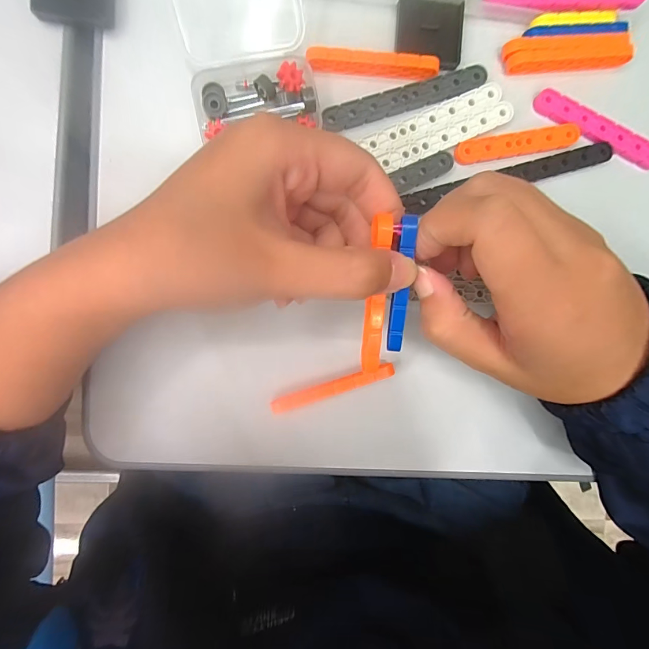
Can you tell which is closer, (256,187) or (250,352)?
(256,187)

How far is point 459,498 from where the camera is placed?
13.94 inches

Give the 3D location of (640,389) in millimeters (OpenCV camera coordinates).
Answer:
(125, 26, 144)

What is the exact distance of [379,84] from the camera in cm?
20.8

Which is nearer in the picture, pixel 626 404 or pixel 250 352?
pixel 626 404

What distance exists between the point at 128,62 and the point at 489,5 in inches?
8.16

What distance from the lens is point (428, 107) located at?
210mm

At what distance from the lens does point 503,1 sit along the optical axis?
20.6 cm

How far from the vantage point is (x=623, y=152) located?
8.71 inches

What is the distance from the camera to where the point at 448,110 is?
0.692 ft

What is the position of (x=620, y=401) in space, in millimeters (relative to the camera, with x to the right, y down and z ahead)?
(120, 31, 148)

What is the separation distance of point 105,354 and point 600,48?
334 mm

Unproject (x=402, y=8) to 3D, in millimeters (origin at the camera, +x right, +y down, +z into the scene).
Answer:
(44, -179, 206)

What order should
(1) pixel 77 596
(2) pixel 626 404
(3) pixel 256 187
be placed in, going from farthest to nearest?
1. (1) pixel 77 596
2. (2) pixel 626 404
3. (3) pixel 256 187

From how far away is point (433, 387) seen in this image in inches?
8.81

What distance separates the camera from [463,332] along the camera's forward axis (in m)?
0.15

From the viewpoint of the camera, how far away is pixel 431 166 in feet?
0.70

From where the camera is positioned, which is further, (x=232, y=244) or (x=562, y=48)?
(x=562, y=48)

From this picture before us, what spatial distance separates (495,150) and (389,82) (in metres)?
0.07

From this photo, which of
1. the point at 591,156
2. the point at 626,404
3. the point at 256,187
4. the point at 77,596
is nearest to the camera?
the point at 256,187

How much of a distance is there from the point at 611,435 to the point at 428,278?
115mm

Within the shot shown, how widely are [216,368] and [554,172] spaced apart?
23.3cm

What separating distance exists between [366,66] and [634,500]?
29.6cm
